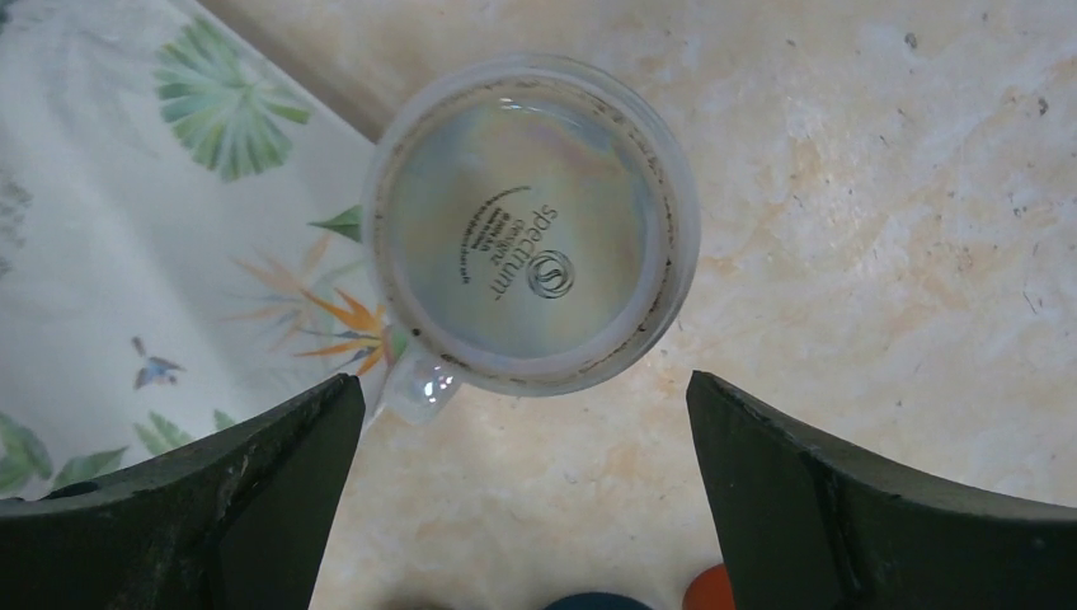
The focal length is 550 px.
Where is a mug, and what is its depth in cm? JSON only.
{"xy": [532, 206], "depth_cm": 13.3}
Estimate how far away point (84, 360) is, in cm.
29.5
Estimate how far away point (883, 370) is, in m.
0.246
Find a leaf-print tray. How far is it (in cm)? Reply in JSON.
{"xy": [188, 305], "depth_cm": 27.8}
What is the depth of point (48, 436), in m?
0.313
